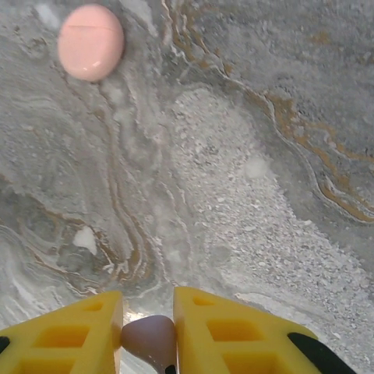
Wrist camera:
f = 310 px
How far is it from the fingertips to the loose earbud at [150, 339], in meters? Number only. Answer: 0.010
